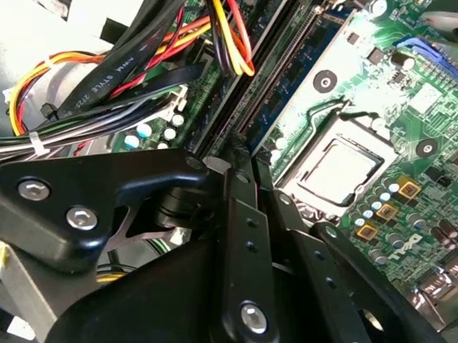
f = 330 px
Q1. Hey, how wide's the square silver processor near column 347, row 156? No need to be exact.
A1. Around 6cm, I'd say.

